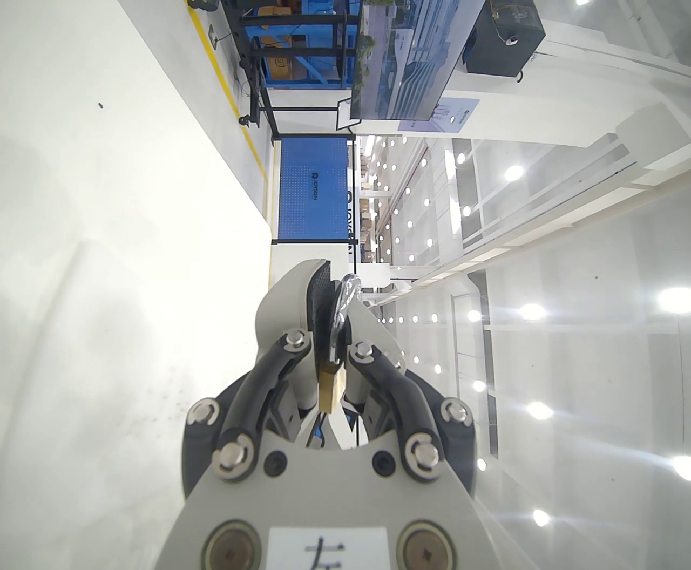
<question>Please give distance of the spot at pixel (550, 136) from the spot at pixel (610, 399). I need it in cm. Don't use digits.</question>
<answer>three hundred thirteen centimetres</answer>
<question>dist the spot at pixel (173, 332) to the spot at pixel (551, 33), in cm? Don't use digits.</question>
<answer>three hundred ninety-six centimetres</answer>
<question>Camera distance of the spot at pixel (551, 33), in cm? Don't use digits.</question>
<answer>two hundred twenty-three centimetres</answer>
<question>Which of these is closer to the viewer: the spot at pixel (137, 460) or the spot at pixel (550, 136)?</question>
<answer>the spot at pixel (137, 460)</answer>
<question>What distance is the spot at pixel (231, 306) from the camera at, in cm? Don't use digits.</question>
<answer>forty-six centimetres</answer>
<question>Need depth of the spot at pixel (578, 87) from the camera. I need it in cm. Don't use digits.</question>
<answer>two hundred forty-one centimetres</answer>
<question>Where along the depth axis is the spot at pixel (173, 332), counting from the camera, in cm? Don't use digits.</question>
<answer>twenty-nine centimetres</answer>
